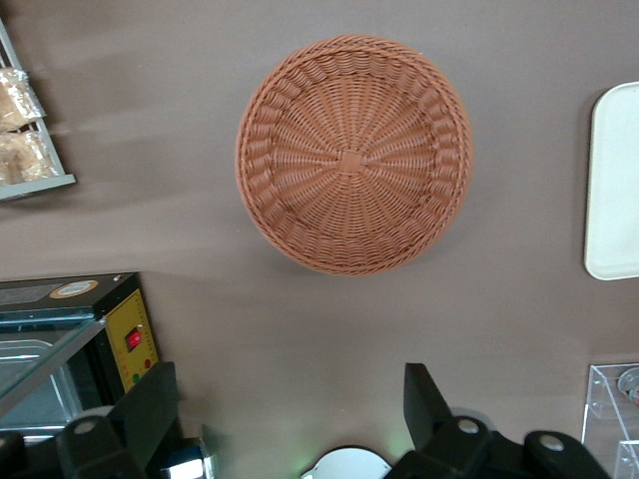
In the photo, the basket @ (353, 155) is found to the right of the gripper.
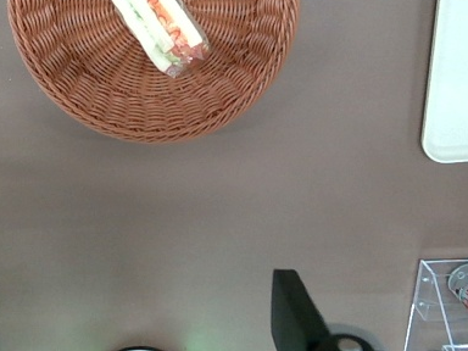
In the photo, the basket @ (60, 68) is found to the left of the gripper.
